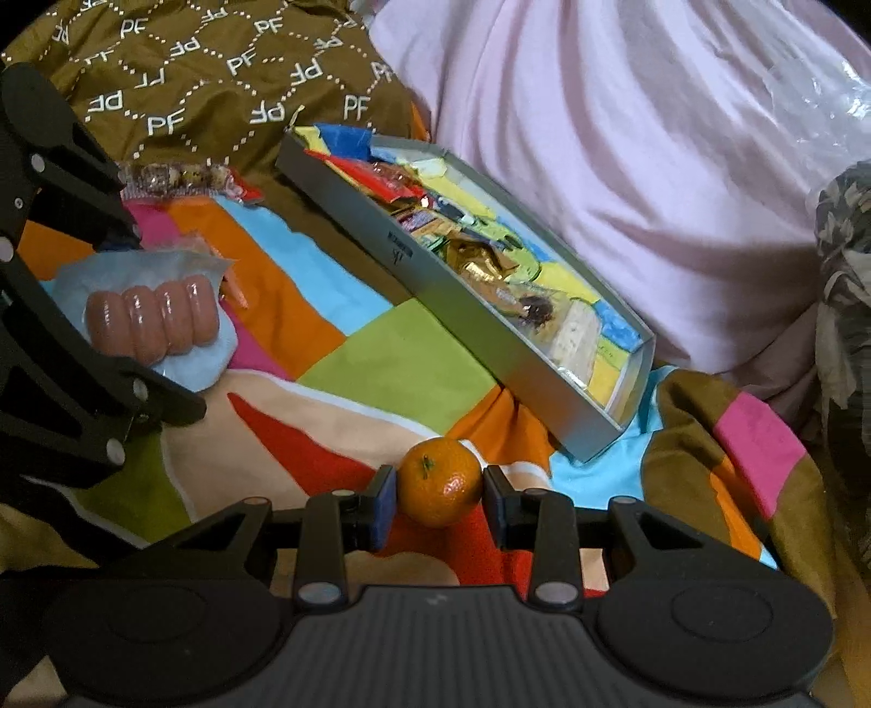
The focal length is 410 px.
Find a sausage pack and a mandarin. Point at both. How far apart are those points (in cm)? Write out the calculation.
Sausage pack: pixel (157, 319), depth ≈ 12.6 cm
Mandarin: pixel (439, 482), depth ≈ 13.2 cm
Difference across the image ≈ 12.2 cm
Depth difference = 13.2 - 12.6 = 0.6 cm
Total distance = √(difference across the image² + depth difference²) = √(12.2² + 0.6²) = 12.2 cm
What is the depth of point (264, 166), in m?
0.30
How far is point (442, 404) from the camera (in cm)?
22.4
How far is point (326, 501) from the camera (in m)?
0.09
